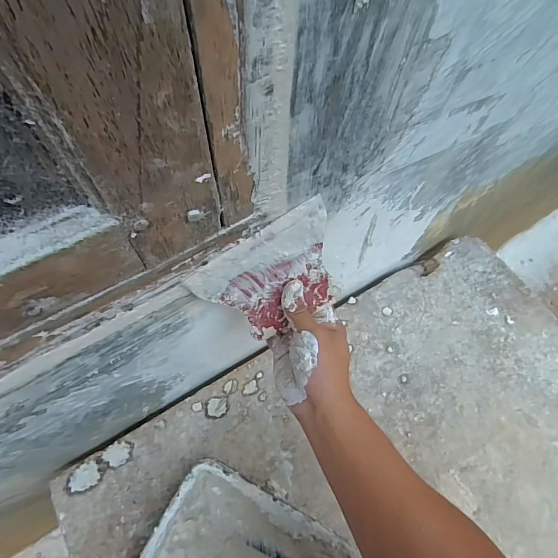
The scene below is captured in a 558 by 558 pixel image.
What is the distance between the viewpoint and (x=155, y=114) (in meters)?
0.16

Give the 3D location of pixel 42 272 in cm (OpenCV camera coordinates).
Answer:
(-12.5, -0.3, 20.1)

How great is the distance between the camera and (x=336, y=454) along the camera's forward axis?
30.0 centimetres

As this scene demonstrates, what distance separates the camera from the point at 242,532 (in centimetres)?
43.3

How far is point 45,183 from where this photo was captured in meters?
0.17

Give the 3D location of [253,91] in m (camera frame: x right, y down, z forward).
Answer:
(-0.012, -0.091, 0.184)

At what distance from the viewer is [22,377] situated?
0.27m

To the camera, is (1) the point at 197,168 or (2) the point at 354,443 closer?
(1) the point at 197,168

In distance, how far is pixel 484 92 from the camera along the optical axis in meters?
0.30

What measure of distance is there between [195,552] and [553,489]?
438mm

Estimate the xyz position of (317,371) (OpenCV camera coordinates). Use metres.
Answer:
(0.031, 0.075, 0.309)

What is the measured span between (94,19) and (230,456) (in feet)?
1.48

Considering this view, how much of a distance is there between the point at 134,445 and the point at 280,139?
40.8 centimetres

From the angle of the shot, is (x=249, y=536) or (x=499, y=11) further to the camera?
(x=249, y=536)

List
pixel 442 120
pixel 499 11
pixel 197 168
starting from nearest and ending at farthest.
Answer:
pixel 197 168, pixel 499 11, pixel 442 120

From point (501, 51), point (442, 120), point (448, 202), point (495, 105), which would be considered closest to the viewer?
point (501, 51)

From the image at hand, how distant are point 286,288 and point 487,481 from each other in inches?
14.89

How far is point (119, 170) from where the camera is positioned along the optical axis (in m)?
0.18

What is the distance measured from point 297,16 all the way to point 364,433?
0.920ft

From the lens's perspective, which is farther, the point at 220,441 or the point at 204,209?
the point at 220,441

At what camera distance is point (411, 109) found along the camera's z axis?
26.4 cm

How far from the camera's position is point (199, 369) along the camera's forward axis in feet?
1.49

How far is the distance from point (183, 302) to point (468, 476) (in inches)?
16.53
